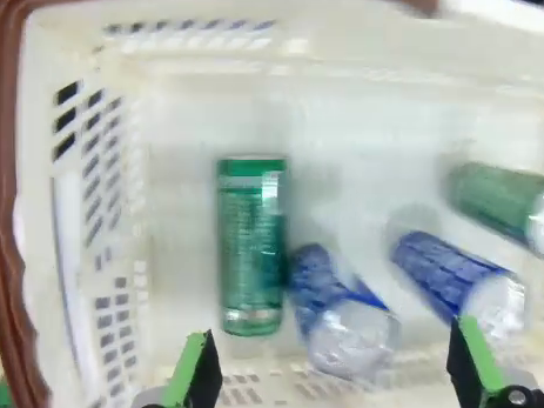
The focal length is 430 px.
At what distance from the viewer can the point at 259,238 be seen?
0.292 meters

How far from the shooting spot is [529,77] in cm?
23.7

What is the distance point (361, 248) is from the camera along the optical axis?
34.7cm

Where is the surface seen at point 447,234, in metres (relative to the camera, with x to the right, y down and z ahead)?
(0.152, 0.026, 0.350)

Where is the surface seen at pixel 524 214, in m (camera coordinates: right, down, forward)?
(0.151, 0.005, 0.225)

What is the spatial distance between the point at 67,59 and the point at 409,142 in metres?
0.262

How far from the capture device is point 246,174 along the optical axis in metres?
0.288

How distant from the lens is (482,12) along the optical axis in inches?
5.09

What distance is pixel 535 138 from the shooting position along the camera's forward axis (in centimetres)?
33.8

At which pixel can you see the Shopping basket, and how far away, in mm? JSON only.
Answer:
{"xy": [39, 288], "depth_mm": 150}

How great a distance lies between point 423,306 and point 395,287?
3.5cm

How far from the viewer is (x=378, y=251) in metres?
0.348

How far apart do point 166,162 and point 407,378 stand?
0.857 feet

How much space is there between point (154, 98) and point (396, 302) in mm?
264

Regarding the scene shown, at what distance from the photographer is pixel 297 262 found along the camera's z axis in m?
0.318

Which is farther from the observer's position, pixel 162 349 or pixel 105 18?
pixel 162 349

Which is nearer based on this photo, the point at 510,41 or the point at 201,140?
the point at 510,41

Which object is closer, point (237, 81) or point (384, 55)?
point (384, 55)
